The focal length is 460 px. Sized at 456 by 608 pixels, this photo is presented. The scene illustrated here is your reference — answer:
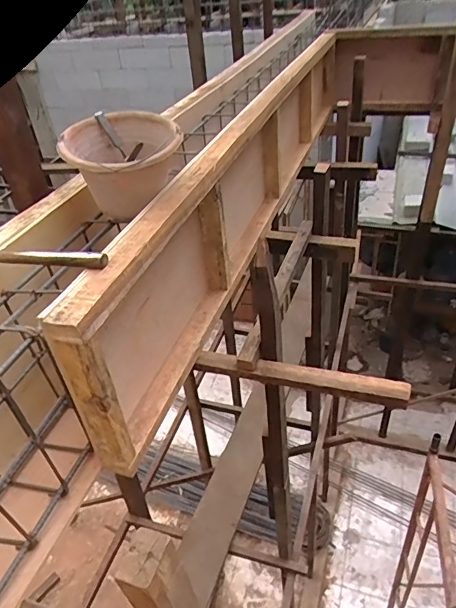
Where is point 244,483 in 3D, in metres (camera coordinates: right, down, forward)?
(0.072, 0.794, 2.040)

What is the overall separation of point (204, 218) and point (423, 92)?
1.900 meters

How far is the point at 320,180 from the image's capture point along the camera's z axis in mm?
1454

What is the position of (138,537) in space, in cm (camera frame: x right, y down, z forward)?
(-11.3, 29.6, 58.3)

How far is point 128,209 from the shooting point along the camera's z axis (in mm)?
975

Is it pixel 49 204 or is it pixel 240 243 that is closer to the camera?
pixel 49 204

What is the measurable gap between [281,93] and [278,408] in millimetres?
1035

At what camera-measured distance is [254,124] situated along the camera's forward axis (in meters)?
1.336

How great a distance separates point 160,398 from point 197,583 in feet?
4.098

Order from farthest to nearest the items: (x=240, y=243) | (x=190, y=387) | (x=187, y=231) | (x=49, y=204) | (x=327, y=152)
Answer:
1. (x=327, y=152)
2. (x=190, y=387)
3. (x=240, y=243)
4. (x=187, y=231)
5. (x=49, y=204)

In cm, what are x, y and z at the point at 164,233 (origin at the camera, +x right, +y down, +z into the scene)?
(-12.1, -13.5, 87.6)

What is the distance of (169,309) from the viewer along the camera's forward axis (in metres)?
1.086

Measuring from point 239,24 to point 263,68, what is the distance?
401 mm

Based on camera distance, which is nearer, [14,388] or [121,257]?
[121,257]

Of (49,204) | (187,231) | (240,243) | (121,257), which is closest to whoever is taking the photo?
(121,257)

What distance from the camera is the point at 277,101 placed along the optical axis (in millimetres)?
1510

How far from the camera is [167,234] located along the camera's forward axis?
889 mm

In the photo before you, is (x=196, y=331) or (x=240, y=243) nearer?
(x=196, y=331)

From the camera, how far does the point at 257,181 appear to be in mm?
1606

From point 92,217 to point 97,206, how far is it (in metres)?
0.027

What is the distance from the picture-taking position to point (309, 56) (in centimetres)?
194.9

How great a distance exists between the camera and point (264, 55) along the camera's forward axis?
2.091 m

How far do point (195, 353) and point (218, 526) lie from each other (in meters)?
1.145
